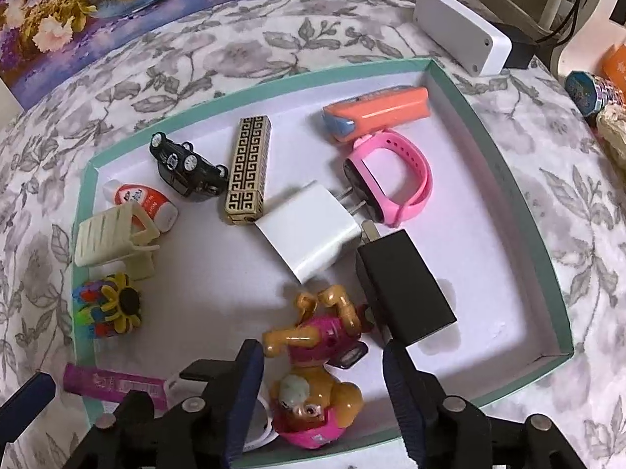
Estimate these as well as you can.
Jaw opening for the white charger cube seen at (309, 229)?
1.6 inches
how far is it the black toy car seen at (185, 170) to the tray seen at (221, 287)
3.0 inches
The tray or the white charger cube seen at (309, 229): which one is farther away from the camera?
the tray
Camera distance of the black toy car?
6.5 inches
